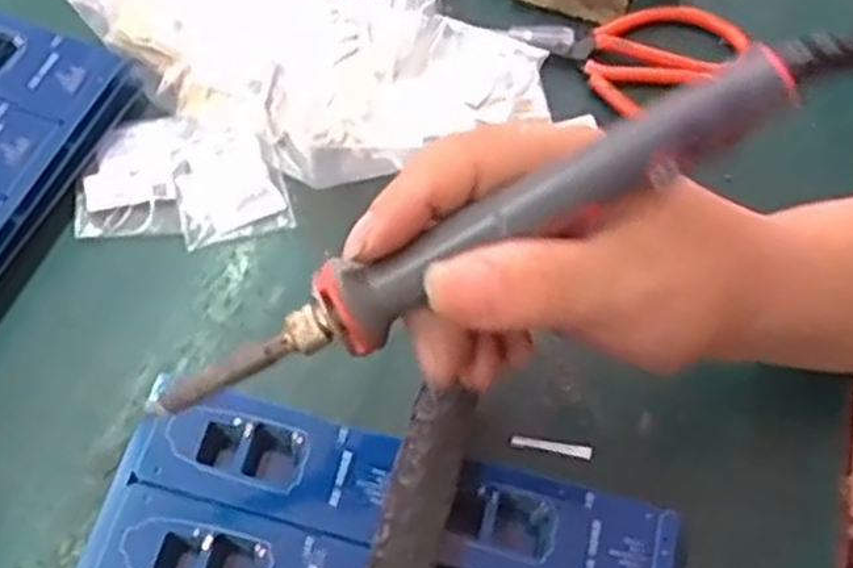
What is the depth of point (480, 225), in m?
0.246
